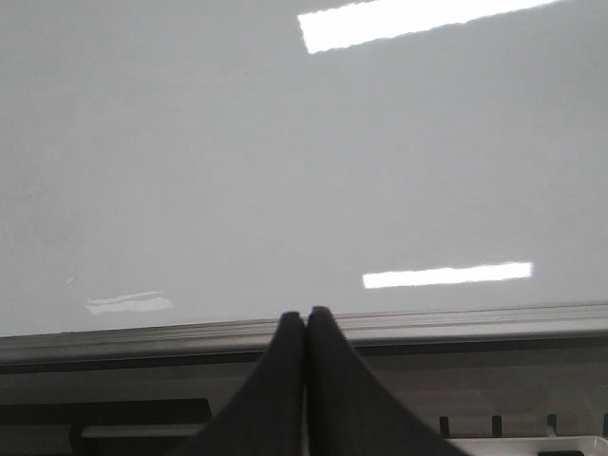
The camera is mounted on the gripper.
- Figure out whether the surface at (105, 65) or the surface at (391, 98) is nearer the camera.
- the surface at (391, 98)
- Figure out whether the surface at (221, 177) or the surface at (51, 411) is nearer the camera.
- the surface at (221, 177)
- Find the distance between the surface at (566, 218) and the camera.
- about 29 centimeters
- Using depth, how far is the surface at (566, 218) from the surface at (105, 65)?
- about 37 centimeters
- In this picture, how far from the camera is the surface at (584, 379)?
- about 33 centimeters
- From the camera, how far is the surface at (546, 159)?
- about 30 centimeters
